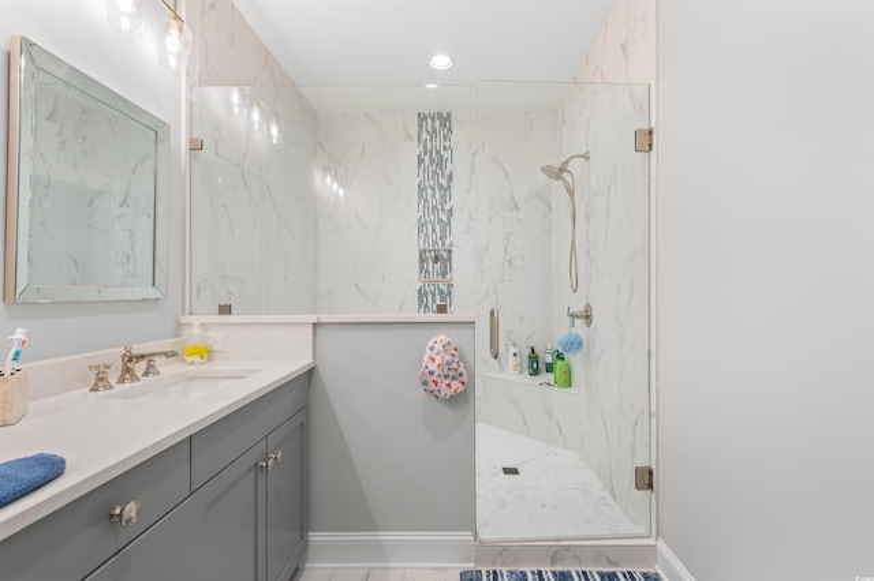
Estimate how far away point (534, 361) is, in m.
2.186
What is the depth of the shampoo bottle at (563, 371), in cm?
226.6
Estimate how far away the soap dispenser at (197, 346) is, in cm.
181.2
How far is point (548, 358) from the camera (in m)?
2.229
